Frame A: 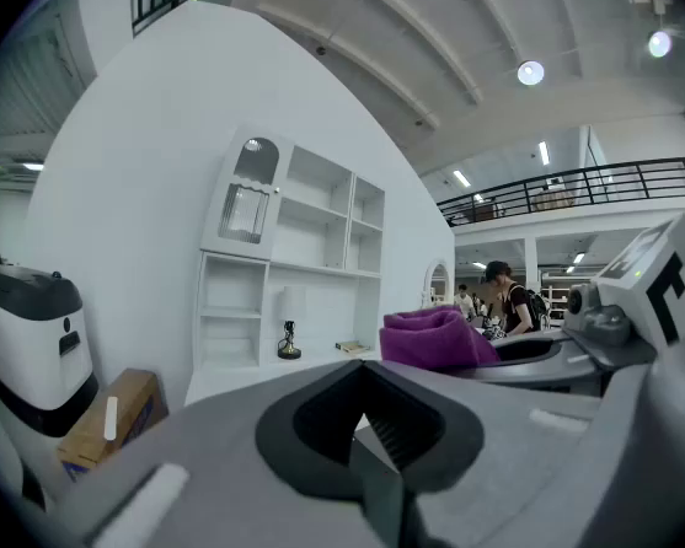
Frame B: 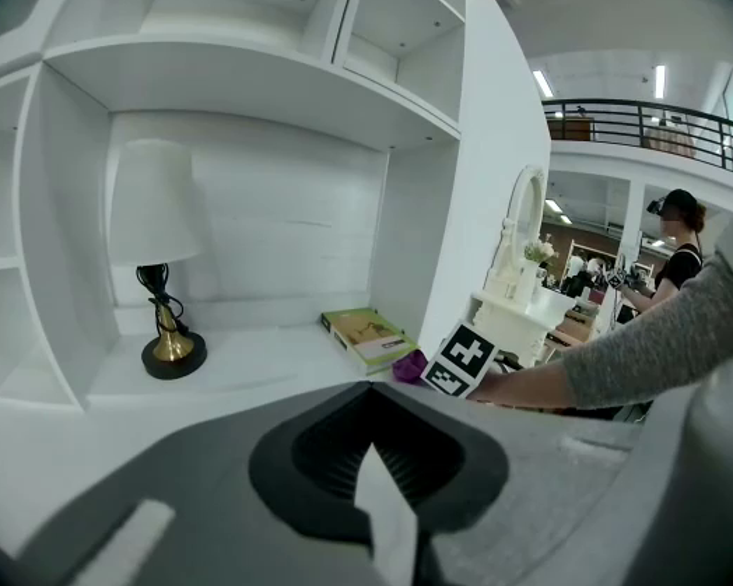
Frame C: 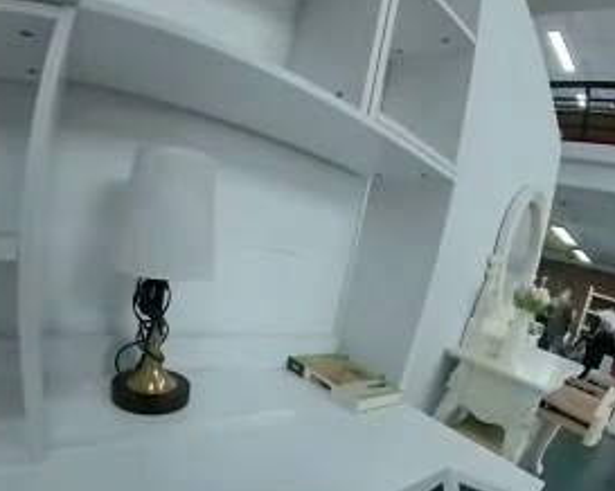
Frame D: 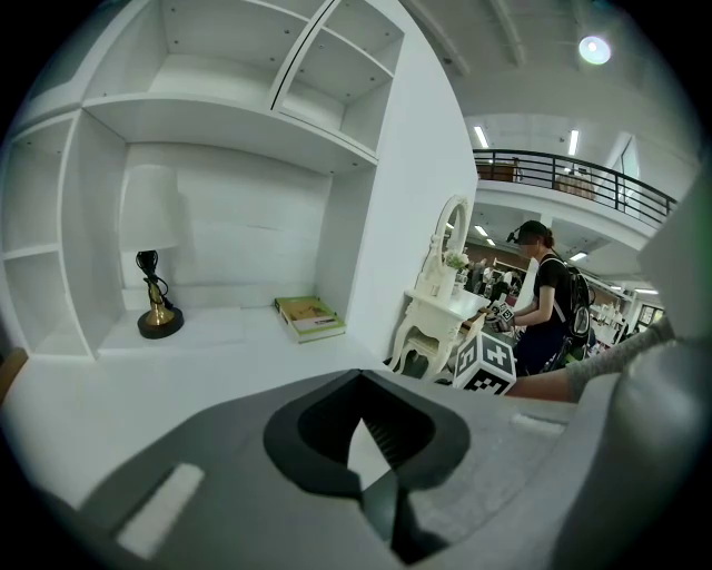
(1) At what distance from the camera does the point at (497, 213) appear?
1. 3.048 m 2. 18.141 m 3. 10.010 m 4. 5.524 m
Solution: 1.
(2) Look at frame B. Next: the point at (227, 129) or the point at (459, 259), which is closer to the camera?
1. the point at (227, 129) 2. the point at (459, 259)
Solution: 1.
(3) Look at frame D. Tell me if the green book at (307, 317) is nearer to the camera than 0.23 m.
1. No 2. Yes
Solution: 1.
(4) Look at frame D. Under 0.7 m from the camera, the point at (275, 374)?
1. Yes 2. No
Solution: 1.
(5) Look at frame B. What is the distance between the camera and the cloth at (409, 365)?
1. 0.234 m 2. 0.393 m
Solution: 2.
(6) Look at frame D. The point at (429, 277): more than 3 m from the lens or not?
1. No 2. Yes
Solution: 1.
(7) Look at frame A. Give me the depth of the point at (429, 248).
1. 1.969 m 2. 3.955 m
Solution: 1.
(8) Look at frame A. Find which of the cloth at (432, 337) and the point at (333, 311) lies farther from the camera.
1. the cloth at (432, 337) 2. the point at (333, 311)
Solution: 2.
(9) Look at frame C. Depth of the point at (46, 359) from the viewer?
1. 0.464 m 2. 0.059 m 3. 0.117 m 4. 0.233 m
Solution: 1.
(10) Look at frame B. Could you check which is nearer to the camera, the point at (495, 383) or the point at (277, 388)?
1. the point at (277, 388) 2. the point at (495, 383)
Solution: 2.
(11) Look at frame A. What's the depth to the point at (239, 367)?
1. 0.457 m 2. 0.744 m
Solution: 2.
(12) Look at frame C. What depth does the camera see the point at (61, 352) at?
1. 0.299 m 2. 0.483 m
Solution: 2.
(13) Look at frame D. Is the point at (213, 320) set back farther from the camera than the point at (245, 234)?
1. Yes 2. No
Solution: 2.
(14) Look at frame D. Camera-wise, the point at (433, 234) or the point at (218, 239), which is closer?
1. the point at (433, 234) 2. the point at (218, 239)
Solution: 2.
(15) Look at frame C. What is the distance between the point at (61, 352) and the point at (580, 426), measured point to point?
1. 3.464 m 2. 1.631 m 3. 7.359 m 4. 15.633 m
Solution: 2.
